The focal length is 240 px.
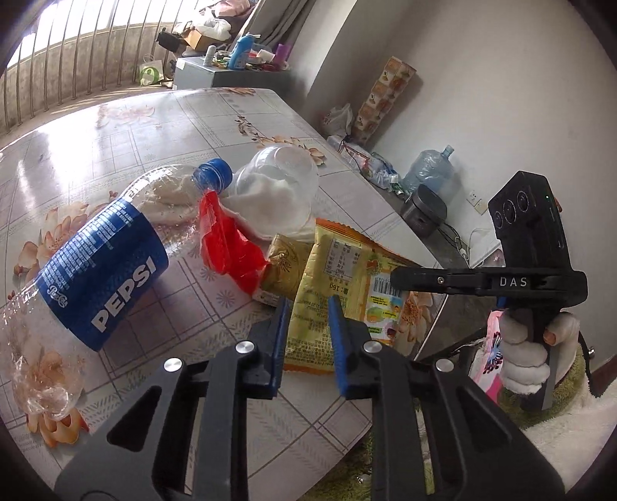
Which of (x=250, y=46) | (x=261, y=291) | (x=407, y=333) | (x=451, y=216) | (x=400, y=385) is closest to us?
(x=400, y=385)

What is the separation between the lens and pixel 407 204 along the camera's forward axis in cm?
127.8

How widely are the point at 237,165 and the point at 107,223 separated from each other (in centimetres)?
19.9

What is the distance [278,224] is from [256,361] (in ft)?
0.56

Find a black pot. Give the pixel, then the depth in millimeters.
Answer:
[424,210], 1171 millimeters

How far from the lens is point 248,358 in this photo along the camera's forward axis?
0.07m

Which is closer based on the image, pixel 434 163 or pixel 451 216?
pixel 434 163

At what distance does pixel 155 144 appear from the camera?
239 mm

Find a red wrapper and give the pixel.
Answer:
(227, 239)

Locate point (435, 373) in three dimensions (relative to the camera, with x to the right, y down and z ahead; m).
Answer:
(0.041, 0.042, 0.062)

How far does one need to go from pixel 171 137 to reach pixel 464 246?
1879 mm

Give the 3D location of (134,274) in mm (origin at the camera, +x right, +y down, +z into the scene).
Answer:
(-96, 16, 102)

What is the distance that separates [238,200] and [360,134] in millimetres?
1647

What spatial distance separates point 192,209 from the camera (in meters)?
0.20

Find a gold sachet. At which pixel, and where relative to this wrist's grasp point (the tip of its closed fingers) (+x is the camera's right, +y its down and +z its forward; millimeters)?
(283, 266), offset (-18, -20, 36)

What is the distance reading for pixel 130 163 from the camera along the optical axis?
8.07 inches

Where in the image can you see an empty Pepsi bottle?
[104,277]

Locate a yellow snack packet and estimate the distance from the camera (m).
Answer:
(347, 269), 0.172 m

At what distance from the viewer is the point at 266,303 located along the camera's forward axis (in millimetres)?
174

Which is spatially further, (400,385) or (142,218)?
(142,218)

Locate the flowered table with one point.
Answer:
[115, 135]

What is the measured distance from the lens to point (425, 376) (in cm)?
6.6

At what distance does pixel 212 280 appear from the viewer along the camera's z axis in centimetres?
17.3
